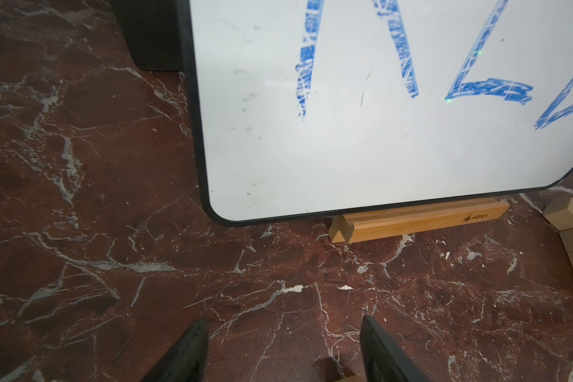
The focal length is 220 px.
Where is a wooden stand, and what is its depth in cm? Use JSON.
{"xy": [364, 226], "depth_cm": 18.4}
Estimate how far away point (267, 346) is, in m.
0.187
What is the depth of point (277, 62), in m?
0.111
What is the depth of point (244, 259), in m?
0.211
